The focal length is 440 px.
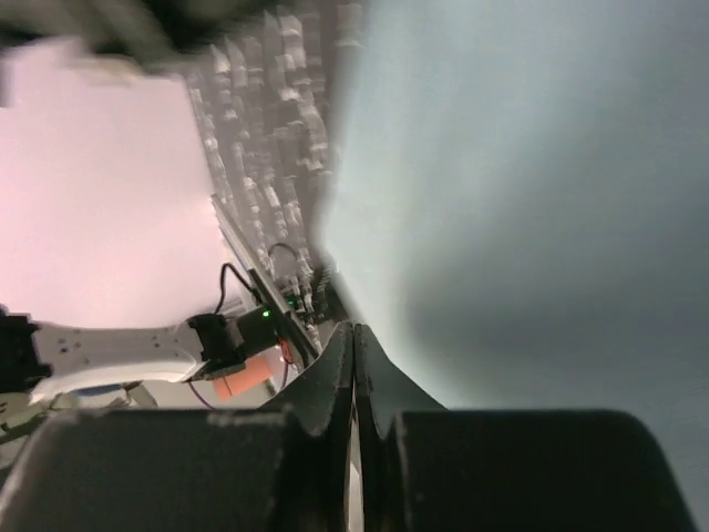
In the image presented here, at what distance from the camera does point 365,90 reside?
0.711 ft

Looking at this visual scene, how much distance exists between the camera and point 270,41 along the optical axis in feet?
0.971

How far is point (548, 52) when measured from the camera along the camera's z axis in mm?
124

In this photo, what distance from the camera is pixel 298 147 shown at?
1.070ft

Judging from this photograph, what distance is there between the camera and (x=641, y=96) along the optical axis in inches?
4.21

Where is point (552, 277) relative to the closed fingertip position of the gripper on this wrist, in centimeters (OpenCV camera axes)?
(7.1, -1.7, 0.6)

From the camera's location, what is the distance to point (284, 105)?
0.319 m

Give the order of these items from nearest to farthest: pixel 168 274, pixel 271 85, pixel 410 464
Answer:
pixel 410 464
pixel 271 85
pixel 168 274

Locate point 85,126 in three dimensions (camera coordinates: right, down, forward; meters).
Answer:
(-0.409, -0.215, 0.642)

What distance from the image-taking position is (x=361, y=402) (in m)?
0.079

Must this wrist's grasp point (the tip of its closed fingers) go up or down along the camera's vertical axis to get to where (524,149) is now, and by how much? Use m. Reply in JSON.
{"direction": "up", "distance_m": 0.060}

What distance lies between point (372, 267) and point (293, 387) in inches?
8.11

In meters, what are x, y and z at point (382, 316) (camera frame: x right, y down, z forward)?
(0.017, 0.032, 0.306)

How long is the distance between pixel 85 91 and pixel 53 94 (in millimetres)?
40

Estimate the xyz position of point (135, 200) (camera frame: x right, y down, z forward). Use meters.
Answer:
(-0.389, -0.123, 0.751)

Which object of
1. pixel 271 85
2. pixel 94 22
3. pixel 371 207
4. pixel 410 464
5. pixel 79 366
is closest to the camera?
pixel 410 464

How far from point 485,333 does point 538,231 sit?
6.8 centimetres

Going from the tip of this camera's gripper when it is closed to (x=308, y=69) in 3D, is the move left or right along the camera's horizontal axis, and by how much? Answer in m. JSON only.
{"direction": "left", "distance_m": 0.029}

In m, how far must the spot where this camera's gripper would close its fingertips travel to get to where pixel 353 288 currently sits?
0.185

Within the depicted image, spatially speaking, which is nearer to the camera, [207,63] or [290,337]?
[207,63]

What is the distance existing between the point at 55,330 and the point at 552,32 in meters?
0.474

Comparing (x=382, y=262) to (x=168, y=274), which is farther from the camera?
(x=168, y=274)

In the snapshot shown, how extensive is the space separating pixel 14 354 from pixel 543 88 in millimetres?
445

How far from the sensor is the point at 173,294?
0.920 m

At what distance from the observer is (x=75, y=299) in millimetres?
805

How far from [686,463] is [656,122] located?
0.106 meters

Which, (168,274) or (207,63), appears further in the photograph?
(168,274)
